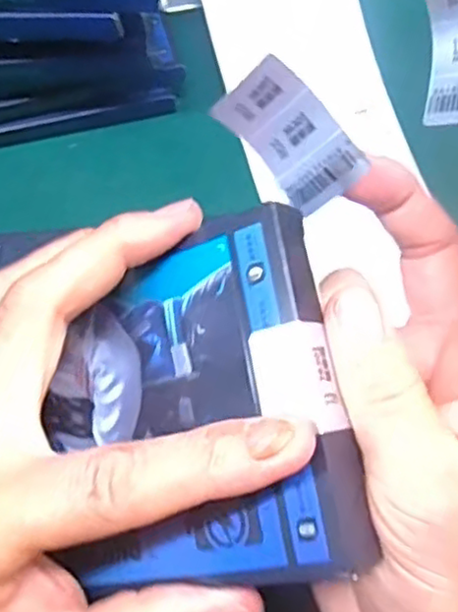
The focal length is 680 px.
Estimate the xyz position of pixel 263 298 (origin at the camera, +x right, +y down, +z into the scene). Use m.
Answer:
(0.009, -0.002, 0.182)

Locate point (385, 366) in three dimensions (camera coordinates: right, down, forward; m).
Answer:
(0.041, 0.016, 0.178)

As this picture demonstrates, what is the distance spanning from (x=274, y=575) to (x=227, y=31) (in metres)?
0.328

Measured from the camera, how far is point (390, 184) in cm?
19.6

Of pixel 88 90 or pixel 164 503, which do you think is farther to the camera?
pixel 88 90

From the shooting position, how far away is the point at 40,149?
0.396m

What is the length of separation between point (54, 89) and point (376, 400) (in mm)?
275

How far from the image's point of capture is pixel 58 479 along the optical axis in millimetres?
164

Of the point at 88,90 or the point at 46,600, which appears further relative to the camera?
the point at 88,90

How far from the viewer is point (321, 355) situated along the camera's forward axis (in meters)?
0.180

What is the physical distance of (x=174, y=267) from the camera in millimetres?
199

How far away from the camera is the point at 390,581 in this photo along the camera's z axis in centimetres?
17.4

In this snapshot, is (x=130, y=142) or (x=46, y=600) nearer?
(x=46, y=600)

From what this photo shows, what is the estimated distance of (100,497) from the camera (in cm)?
15.9

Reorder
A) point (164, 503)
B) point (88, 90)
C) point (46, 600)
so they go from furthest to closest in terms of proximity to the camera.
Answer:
point (88, 90)
point (46, 600)
point (164, 503)

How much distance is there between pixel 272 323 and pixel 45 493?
68 millimetres

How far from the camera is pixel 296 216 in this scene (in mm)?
191

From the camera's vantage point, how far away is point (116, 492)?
15.9 cm

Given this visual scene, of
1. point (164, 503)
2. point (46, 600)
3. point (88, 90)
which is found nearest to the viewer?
point (164, 503)

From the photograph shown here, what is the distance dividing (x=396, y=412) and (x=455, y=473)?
2.0 centimetres

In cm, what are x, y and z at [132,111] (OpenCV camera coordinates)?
(-5.7, -11.4, 38.9)

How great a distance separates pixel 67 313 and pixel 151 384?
3.3cm
